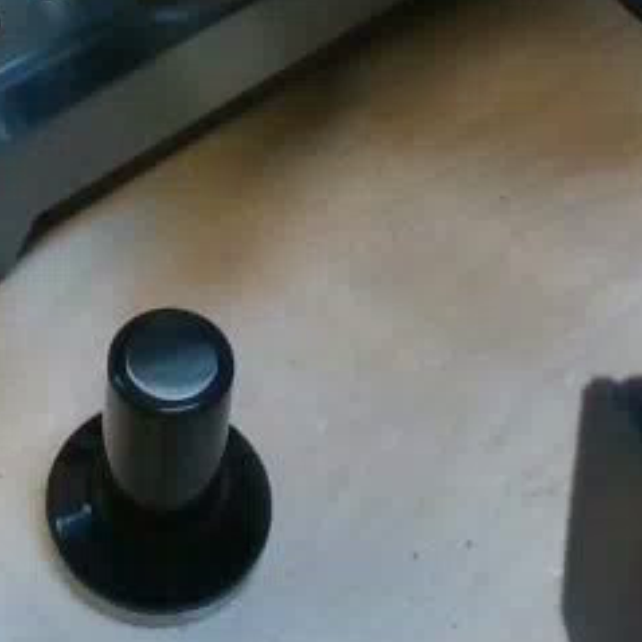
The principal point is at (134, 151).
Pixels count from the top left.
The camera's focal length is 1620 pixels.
Taking the camera as the origin, where is the tamper? Express it as x, y, z in cm along x right, y down, z forward.

0.5, 6.2, 32.0

